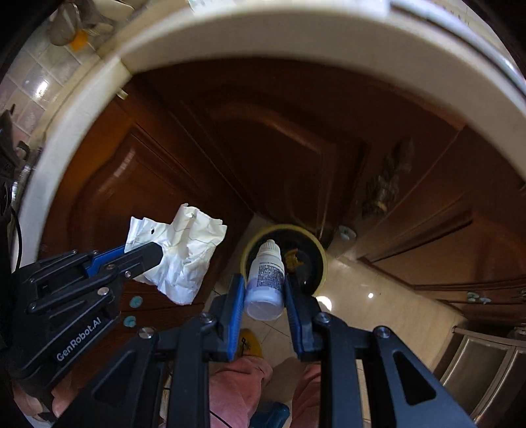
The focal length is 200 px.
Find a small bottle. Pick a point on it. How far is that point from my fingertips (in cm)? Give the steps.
Where the fingertips would meet: at (264, 281), depth ~ 12.9 cm
Small bottle: at (263, 298), depth ~ 10.0 cm
Forward = object depth - fingertip depth = 10.0 - 12.9 = -2.9 cm
Right of the fingertips ~ -0.1 cm
Down from the fingertips ~ 0.1 cm
Distance = sqrt(forward**2 + right**2 + down**2) = sqrt((-2.9)**2 + (-0.1)**2 + 0.1**2) = 2.9 cm
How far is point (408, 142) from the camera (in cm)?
10.3
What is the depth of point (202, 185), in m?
0.42
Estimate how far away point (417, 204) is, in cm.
16.1
